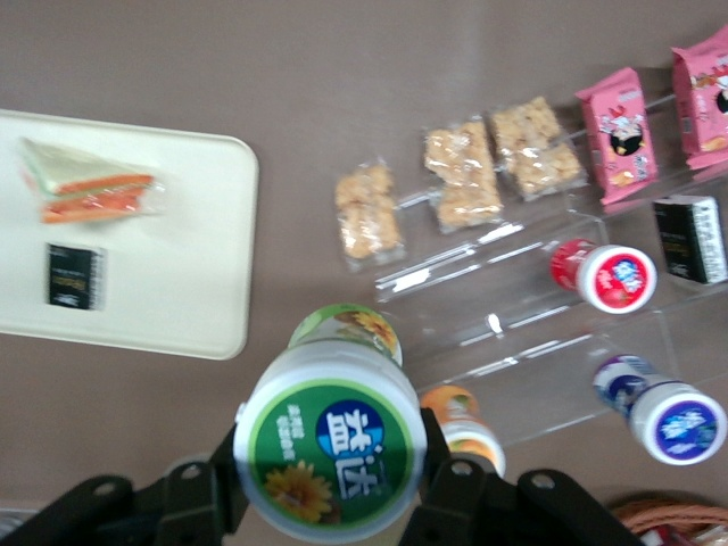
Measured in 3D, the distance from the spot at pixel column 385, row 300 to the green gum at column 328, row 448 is 413 mm.
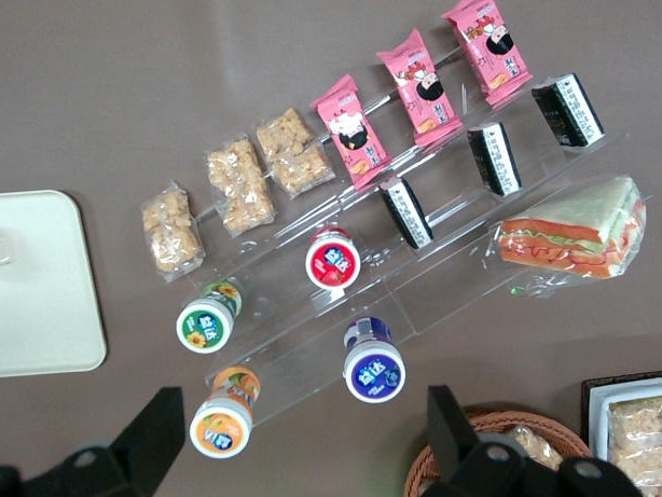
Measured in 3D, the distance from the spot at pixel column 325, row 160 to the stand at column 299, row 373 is 321 mm.
